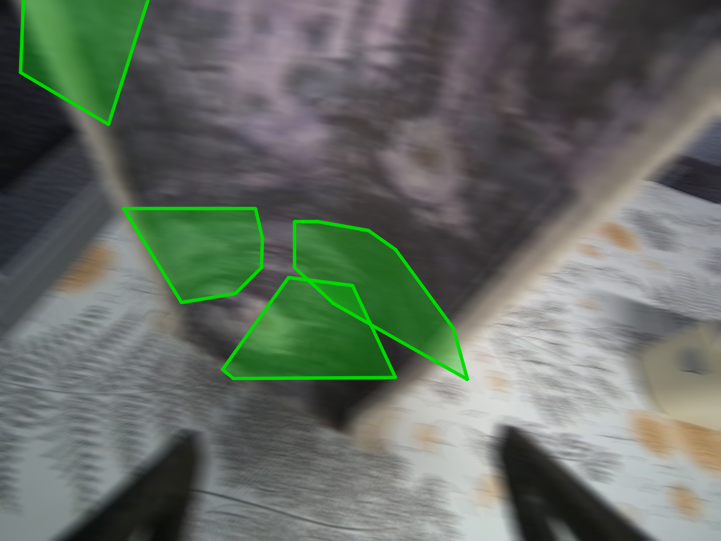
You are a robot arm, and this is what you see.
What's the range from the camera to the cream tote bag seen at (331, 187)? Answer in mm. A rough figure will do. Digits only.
128
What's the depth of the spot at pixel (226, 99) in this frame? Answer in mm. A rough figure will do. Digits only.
86
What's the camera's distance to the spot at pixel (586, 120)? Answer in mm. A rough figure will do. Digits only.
62
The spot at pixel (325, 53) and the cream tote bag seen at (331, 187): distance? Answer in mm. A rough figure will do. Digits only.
47
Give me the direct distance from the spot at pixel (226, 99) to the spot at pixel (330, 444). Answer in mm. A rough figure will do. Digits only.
171
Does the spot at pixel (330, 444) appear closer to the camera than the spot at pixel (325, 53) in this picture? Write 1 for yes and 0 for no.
0
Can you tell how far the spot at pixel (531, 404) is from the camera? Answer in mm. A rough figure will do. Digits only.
221
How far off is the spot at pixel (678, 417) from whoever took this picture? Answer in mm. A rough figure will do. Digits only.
235
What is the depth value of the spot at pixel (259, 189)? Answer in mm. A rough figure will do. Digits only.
116
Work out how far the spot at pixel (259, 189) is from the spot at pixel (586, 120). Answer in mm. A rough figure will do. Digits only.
100
